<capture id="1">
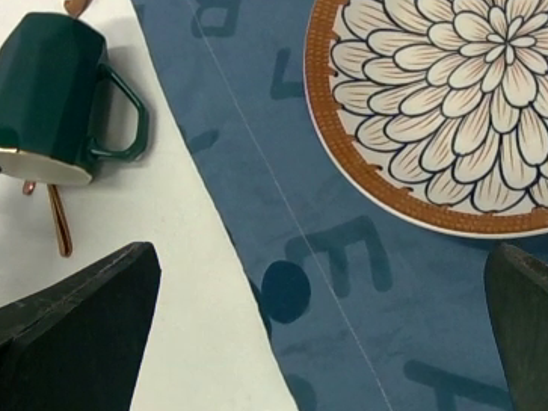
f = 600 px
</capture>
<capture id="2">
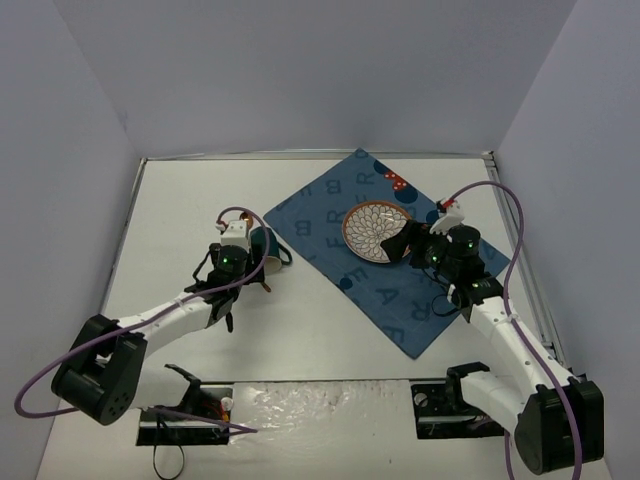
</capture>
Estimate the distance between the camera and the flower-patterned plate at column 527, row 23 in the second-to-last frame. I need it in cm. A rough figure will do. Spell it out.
twenty-eight centimetres
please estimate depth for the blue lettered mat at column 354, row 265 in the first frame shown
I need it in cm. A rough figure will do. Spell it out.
thirty-two centimetres
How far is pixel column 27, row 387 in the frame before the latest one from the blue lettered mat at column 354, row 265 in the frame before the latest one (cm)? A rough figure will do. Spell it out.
twenty-four centimetres
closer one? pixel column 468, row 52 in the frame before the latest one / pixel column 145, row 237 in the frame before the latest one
pixel column 468, row 52 in the frame before the latest one
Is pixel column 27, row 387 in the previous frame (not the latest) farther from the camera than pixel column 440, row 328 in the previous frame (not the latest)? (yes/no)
no
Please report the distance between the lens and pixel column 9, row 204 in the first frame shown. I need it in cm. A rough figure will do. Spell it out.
fifty-one centimetres
